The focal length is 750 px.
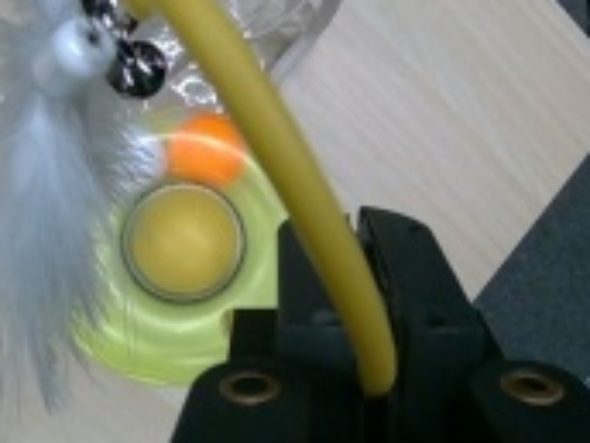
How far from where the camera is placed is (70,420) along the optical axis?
1.576 feet

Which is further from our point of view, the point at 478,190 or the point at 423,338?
the point at 478,190

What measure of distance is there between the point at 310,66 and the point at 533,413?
46.5cm

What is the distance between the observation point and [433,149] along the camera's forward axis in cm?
54.7

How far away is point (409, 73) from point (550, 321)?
2.986ft

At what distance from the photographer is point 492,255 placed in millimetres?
563

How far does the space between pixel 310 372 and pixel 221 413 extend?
16 mm

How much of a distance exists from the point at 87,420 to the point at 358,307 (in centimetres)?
44.6

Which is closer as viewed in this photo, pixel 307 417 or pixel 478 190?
pixel 307 417

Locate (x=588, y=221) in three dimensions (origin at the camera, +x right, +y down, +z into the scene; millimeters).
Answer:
(521, 0, 1333)

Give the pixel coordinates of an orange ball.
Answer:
(204, 152)

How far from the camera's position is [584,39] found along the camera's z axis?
58.0cm

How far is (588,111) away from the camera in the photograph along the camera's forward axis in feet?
1.913

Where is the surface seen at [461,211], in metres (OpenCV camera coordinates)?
(0.123, -0.008, 0.555)

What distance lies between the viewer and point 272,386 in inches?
2.98

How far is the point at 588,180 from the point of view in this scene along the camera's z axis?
4.360ft

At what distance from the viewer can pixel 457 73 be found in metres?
0.550

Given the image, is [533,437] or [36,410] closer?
[533,437]
